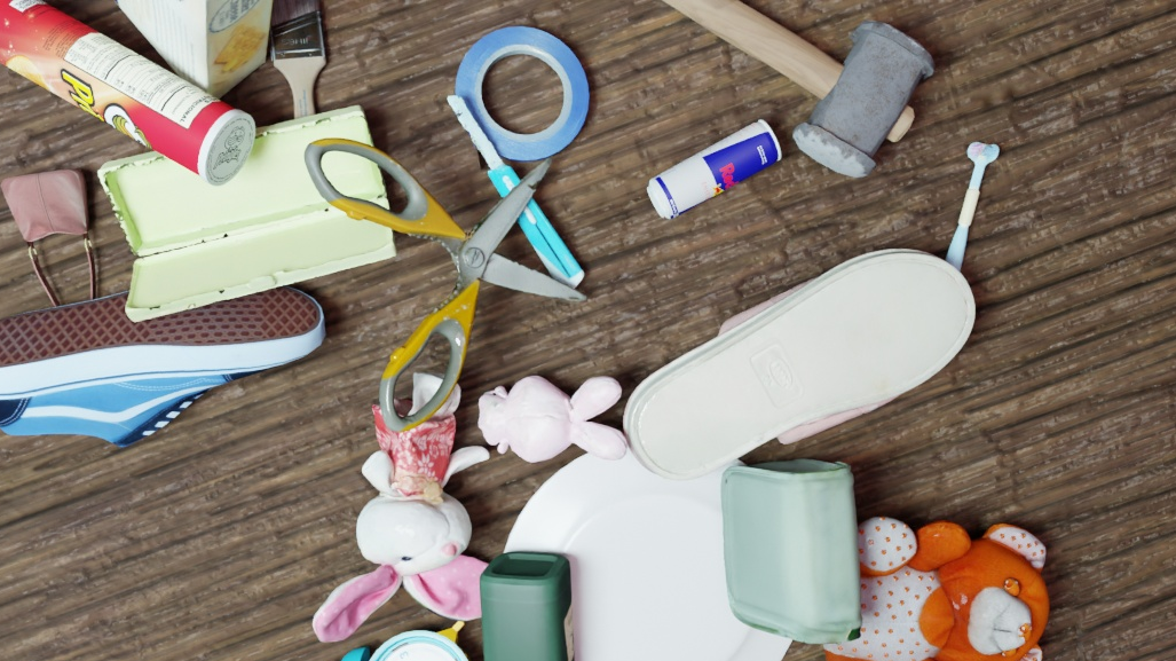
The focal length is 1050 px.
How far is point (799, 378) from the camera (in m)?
0.75
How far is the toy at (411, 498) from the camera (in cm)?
76.0
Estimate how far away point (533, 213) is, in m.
0.74
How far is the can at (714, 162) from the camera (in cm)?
75.5
